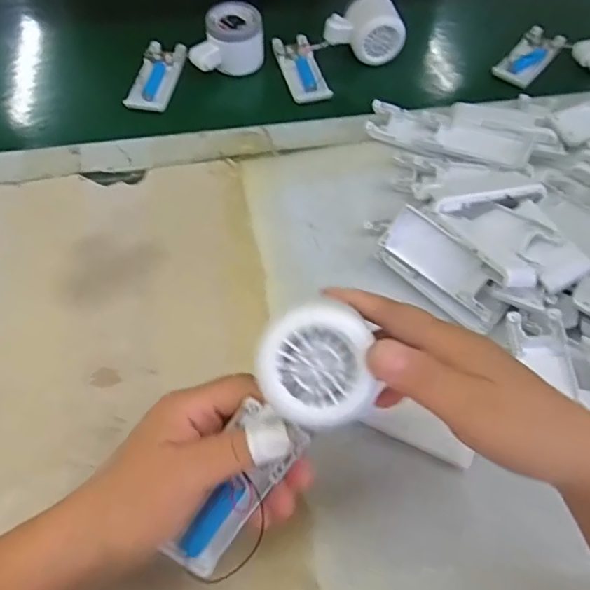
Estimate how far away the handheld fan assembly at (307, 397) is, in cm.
26.3
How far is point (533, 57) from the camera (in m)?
0.600
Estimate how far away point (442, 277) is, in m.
0.411
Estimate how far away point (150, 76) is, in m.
0.566
